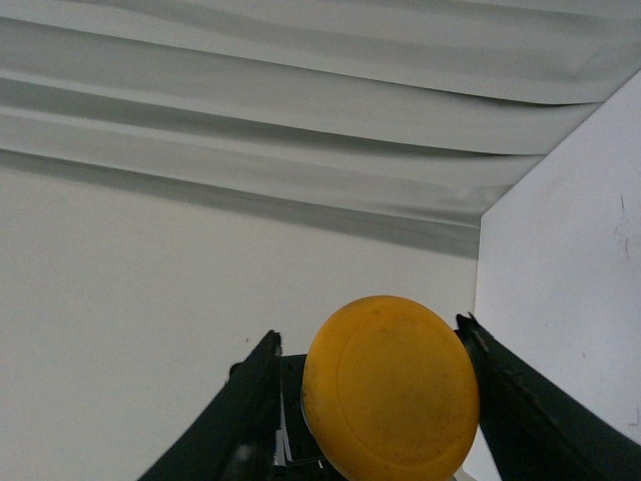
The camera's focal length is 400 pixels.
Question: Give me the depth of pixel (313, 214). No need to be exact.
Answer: 82 cm

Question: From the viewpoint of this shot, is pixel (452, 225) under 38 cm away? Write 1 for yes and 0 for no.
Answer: 0

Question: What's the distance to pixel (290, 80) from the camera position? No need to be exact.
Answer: 46 cm

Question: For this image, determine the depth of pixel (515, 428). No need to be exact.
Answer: 8 cm

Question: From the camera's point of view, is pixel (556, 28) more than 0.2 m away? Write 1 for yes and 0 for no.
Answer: 1

